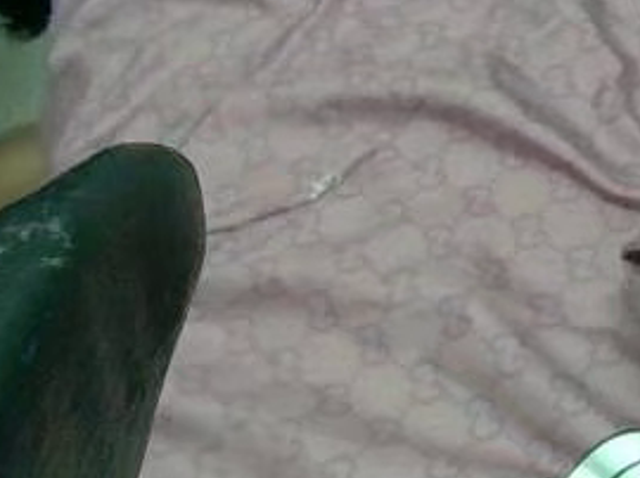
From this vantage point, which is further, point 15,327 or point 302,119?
point 302,119

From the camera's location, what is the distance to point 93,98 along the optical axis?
1.509 feet

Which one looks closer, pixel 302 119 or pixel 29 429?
pixel 29 429

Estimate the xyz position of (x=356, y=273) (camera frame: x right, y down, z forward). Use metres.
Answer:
(0.014, 0.012, 0.364)

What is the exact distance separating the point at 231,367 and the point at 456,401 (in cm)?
8.5

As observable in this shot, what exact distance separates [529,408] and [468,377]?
0.078 ft

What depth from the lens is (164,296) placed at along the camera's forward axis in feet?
0.318

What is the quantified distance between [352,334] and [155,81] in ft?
0.541

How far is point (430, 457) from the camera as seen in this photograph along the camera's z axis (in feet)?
1.056

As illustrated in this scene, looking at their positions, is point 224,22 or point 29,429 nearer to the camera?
point 29,429

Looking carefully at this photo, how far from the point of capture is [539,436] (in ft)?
1.030

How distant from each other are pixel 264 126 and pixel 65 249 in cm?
33.7

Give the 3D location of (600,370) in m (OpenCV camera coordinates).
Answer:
(0.093, 0.044, 0.317)

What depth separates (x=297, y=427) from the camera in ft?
1.124

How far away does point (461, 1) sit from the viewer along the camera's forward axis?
418 millimetres

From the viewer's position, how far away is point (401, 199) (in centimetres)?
37.4

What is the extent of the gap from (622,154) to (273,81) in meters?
0.154

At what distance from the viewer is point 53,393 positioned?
0.070 m

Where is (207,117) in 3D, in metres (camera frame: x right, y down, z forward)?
(-0.048, -0.053, 0.421)

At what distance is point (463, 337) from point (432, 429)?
0.111 ft

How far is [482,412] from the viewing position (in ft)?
1.062
